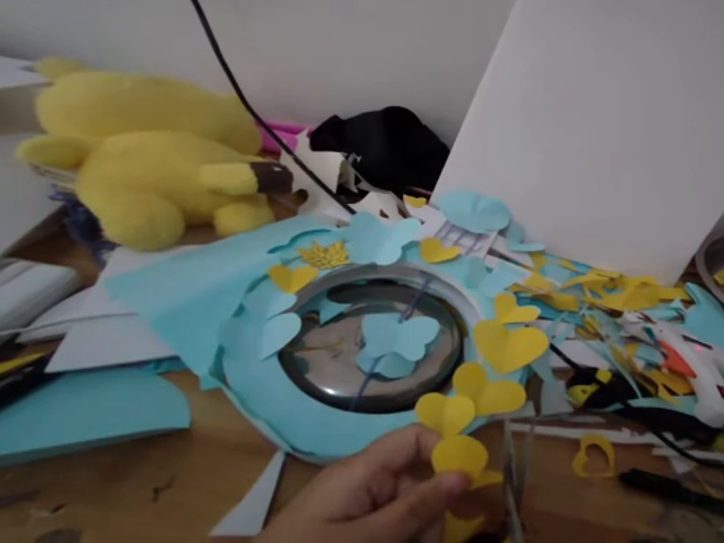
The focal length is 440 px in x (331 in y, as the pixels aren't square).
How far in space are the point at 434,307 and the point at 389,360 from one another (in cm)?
7.2

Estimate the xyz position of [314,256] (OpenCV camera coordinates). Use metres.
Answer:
(-0.032, -0.015, 0.345)

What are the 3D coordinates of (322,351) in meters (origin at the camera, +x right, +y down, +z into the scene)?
(-0.023, 0.071, 0.335)

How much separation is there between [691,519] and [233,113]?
0.585m

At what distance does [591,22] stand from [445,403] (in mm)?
396

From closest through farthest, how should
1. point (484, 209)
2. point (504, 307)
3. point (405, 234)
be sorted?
point (504, 307), point (405, 234), point (484, 209)

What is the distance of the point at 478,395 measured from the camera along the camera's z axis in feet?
0.926

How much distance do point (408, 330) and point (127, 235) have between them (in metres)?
0.229

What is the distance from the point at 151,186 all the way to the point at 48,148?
0.077m

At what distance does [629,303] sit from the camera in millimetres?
380

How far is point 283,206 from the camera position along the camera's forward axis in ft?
1.606

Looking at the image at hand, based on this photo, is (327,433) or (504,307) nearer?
(327,433)

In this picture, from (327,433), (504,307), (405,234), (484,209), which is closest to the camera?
(327,433)

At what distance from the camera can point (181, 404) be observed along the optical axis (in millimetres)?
338

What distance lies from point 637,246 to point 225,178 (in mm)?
394

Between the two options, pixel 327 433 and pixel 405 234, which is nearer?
pixel 327 433

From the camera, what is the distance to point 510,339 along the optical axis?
304mm

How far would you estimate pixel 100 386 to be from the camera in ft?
1.135

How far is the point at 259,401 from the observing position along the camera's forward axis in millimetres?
289

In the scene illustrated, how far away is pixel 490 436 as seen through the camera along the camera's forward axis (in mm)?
310

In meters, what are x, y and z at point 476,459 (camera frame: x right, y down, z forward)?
(0.052, 0.112, 0.209)

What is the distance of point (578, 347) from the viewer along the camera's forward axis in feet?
1.154
